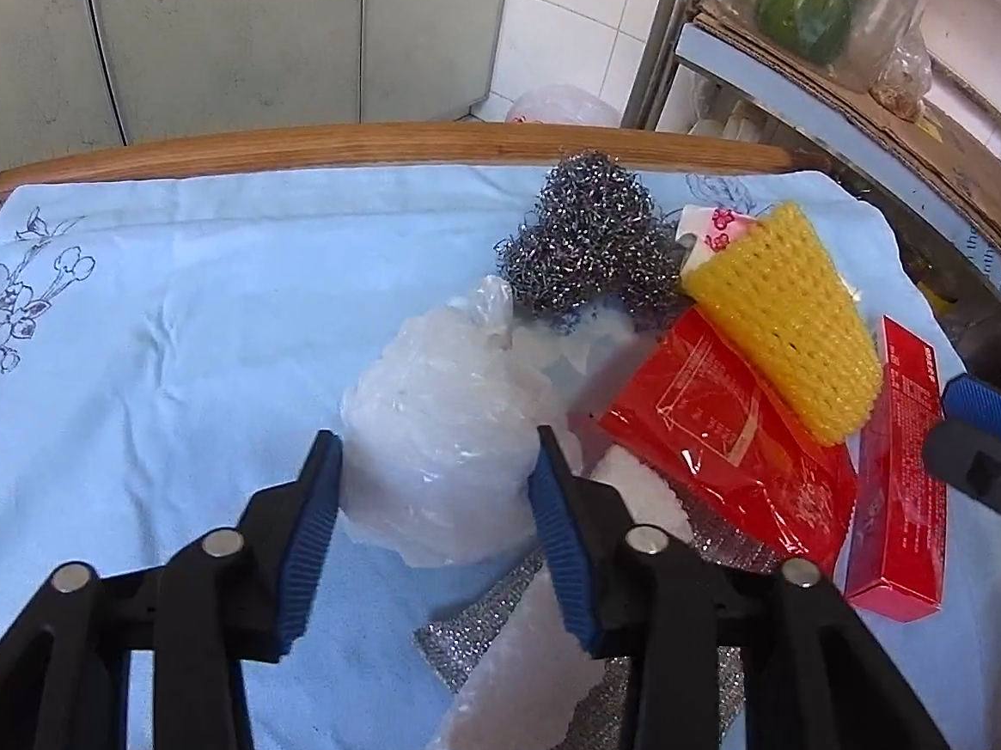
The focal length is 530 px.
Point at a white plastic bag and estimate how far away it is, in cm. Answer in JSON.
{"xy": [442, 415], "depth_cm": 11.1}
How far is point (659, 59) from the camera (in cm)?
44.6
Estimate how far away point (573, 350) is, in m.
0.186
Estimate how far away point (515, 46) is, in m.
1.006
